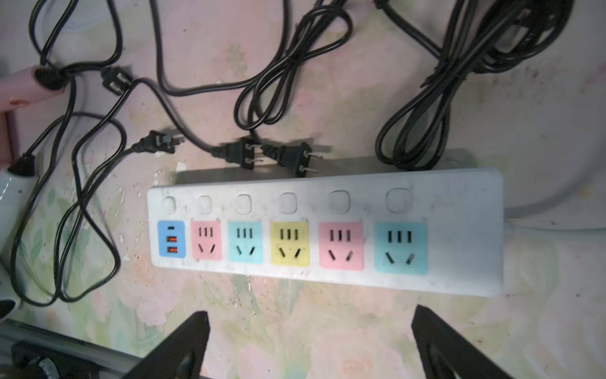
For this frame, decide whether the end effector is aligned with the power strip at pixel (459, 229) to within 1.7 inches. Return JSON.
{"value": false}

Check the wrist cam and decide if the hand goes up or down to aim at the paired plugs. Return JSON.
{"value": "up"}

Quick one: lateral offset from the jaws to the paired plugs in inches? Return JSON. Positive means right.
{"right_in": -2.3}

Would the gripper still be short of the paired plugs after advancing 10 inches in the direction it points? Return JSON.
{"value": false}

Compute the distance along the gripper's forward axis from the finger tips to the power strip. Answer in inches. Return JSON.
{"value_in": 2.0}

